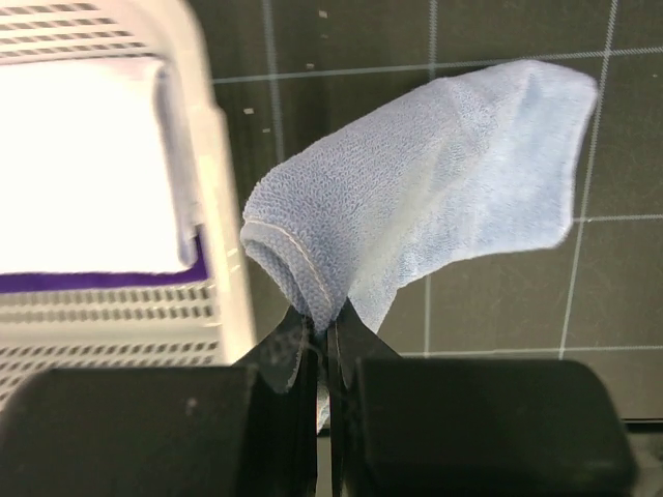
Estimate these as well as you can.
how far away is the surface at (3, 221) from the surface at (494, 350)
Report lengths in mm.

363 millimeters

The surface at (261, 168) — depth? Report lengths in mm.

291 millimeters

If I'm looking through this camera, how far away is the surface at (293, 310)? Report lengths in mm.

119 millimeters

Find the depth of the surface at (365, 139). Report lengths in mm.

152 millimeters

